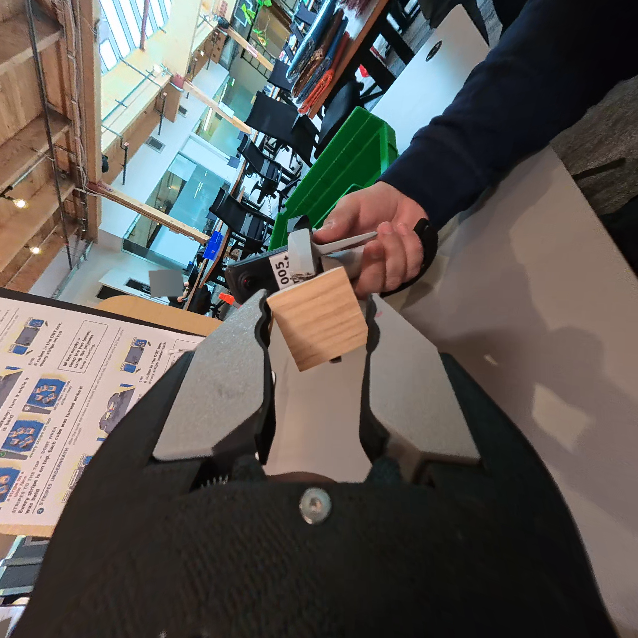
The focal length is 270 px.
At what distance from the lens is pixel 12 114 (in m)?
3.411

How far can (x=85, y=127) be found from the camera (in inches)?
164.76

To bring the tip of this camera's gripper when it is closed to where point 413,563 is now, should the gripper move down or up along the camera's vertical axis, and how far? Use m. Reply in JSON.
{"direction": "down", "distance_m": 0.054}

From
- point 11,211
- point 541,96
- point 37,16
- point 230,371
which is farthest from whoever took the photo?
point 11,211

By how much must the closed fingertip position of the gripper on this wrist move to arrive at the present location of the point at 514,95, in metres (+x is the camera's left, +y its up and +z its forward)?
(-0.173, 0.182, 0.083)

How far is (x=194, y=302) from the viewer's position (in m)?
4.393

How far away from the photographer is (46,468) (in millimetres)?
357

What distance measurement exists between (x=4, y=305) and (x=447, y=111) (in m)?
0.658

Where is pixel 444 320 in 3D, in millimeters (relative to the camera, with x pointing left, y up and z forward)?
(-129, -1, 276)

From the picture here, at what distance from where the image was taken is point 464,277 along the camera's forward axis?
0.276 metres

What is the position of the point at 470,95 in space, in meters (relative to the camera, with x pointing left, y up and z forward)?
(-0.141, 0.208, 0.249)

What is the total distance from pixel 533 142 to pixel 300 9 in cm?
459.9

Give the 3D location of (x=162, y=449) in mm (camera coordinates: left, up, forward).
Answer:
(37, -31, 63)

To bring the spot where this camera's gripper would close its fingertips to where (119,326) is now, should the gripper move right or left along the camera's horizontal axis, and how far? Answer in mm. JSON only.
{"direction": "left", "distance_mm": 337}

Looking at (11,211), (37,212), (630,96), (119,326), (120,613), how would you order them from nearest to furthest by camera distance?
(120,613) < (119,326) < (630,96) < (11,211) < (37,212)

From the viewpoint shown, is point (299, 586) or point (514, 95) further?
point (514, 95)

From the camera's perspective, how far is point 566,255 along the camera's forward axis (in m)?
0.208

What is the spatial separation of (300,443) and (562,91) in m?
0.484

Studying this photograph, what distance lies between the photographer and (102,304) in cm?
45.8

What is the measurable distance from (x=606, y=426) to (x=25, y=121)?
6.150 metres

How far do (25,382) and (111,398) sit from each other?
11.1cm

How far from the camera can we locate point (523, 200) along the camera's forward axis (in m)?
0.253

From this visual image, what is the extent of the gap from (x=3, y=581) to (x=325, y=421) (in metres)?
1.871

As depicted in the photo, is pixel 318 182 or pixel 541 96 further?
pixel 318 182

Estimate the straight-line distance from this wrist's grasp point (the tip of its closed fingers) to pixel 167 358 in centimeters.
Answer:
40.7

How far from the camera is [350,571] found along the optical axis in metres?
0.042
